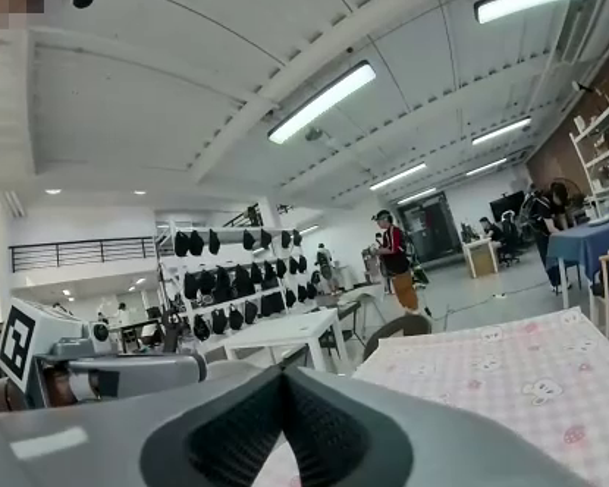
Check which of the spot at pixel [433, 354] and the spot at pixel [300, 100] is farther from the camera. Format: JSON
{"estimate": "spot at pixel [300, 100]"}
From where the camera sits, does the spot at pixel [216, 316] lie nearer than the spot at pixel [197, 176]? Format: JSON
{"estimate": true}
Answer this for the image: the spot at pixel [220, 163] closer to the camera than the spot at pixel [462, 169]? Format: JSON
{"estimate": true}
camera to the spot at pixel [325, 156] distance pls
(in m) Format: JSON
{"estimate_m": 3.55}
Tell me the distance between the spot at pixel [197, 176] and the spot at pixel [325, 156]. (in m) Format: JSON
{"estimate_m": 2.03}
